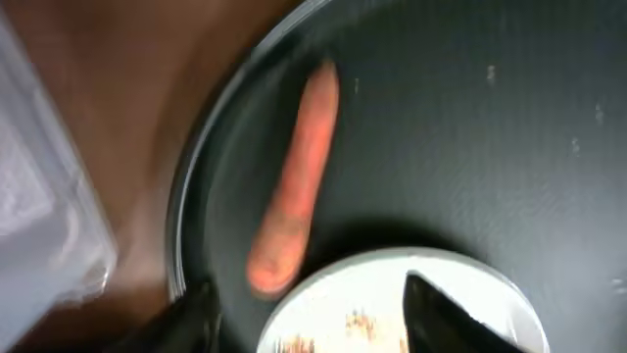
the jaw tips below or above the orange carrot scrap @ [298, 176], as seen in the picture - Below.
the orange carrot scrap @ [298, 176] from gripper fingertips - 83 millimeters.
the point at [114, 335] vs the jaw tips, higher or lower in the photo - Lower.
